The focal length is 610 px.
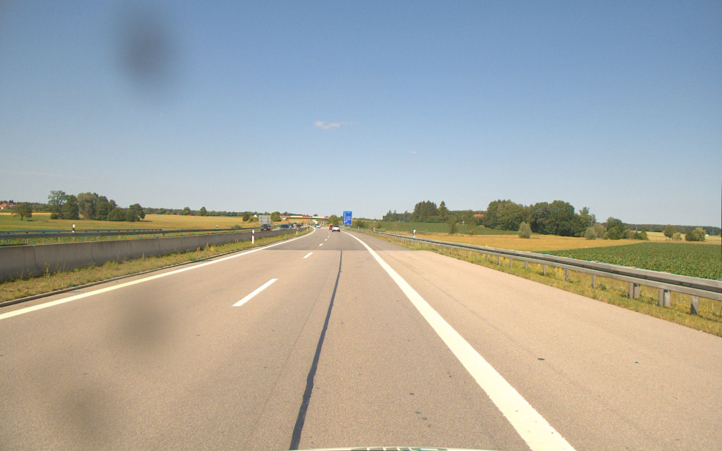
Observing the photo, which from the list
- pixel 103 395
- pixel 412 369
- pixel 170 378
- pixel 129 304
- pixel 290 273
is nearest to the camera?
pixel 103 395

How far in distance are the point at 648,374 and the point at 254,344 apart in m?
4.73

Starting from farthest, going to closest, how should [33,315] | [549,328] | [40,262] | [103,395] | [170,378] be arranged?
[40,262] > [33,315] > [549,328] > [170,378] > [103,395]

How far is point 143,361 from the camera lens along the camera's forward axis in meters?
7.00

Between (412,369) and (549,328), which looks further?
(549,328)

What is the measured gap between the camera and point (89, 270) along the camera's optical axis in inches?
715

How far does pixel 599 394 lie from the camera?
570cm

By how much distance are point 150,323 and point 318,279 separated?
8417mm

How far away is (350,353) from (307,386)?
1699 millimetres

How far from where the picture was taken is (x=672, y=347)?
8024 millimetres

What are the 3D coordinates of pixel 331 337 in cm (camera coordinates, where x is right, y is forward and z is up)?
(-49, 847, -154)

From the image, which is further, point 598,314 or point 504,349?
point 598,314

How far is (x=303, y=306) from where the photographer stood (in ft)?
39.3

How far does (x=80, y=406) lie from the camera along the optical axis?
524cm

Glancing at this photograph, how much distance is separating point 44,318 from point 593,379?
867 cm

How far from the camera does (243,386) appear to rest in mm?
5824

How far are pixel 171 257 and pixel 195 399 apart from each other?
72.7 feet

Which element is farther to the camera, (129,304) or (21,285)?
(21,285)

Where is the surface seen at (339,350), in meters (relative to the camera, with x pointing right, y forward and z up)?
(-0.34, 7.64, -1.54)

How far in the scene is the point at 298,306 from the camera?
1179cm

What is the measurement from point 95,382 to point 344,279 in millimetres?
12066

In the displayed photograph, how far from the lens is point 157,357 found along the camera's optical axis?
23.8 ft

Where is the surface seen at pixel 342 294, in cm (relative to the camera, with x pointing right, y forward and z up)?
(-58, 1408, -160)
